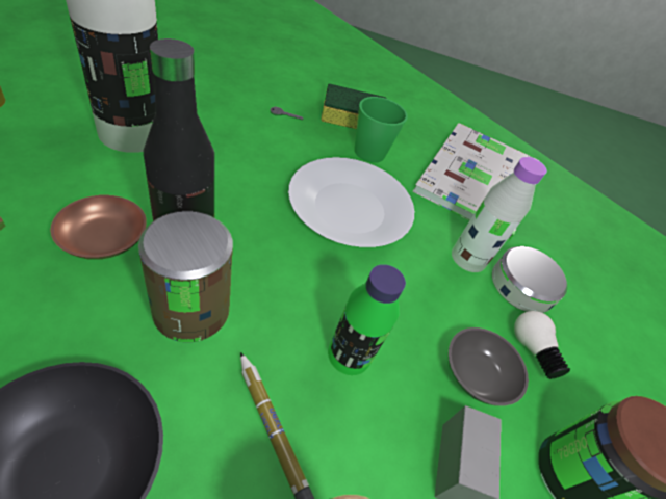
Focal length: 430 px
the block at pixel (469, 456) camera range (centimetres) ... 34
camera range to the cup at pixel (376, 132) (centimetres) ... 61
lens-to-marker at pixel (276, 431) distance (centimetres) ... 36
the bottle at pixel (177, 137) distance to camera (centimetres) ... 35
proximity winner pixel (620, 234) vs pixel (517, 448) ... pixel (517, 448)
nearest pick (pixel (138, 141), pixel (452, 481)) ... pixel (452, 481)
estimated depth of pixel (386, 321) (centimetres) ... 36
